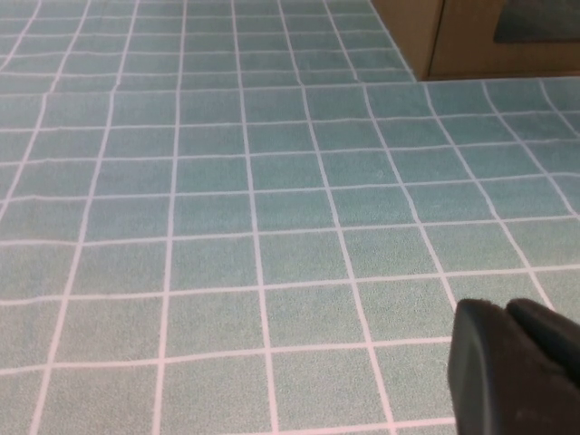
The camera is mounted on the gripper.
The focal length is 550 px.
camera to the surface at (429, 290) distance pls
I need it in cm. A rough figure will do.
Answer: about 29 centimeters
Ranking the surface at (131, 50) and the surface at (101, 143) by distance from the camera, which comes out farther?
Answer: the surface at (131, 50)
Is the surface at (98, 258) less than 10 centimeters from the camera?
Answer: nope
What distance separates the surface at (340, 205) from the camera in cm? A rough figure will do.
Answer: about 34 centimeters
which one closer to camera, the surface at (443, 329) or the surface at (129, 167)?
Answer: the surface at (443, 329)
